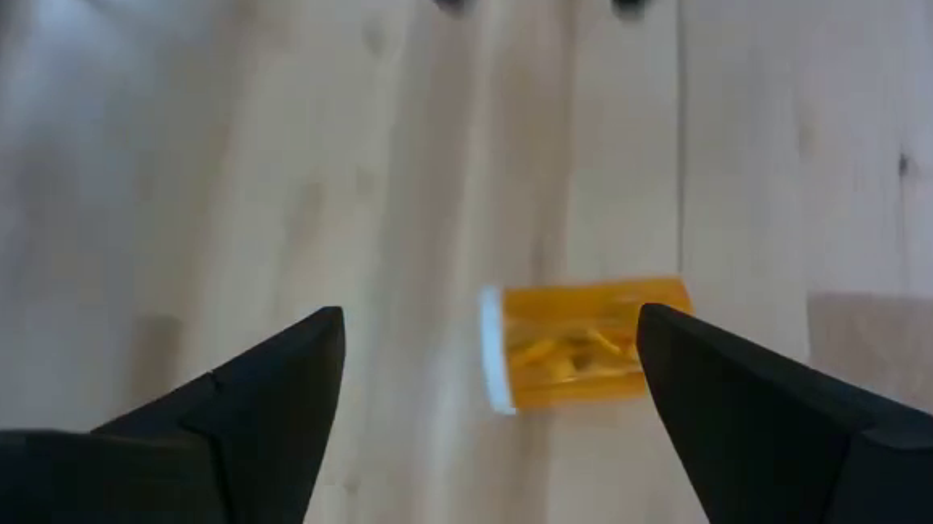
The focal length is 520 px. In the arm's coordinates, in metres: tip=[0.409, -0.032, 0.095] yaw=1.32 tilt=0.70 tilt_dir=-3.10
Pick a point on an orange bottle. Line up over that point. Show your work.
Orange bottle: at (558, 331)
Going straight down, the gripper lands at: (532, 366)
Gap right in the picture ≈ 0.010 m
Gap up in the picture ≈ 0.013 m
Picture right, in the arm's axes = (cos(yaw), sin(yaw)) = (cos(1.32), sin(1.32)) = (0.248, 0.969)
Picture up, in the arm's axes = (-sin(yaw), cos(yaw)) = (-0.969, 0.248)
Move = gap right × picture right + gap up × picture up = 0.010 × (0.248, 0.969) + 0.013 × (-0.969, 0.248) = (-0.010, 0.013) m
Target = tip + move = (0.409, -0.032) + (-0.010, 0.013) = (0.399, -0.019) m
Distance to move = √((-0.010)² + 0.013²) = 0.016 m
Already lined up (within 0.02 m)? 0.016 < 0.02, so yes
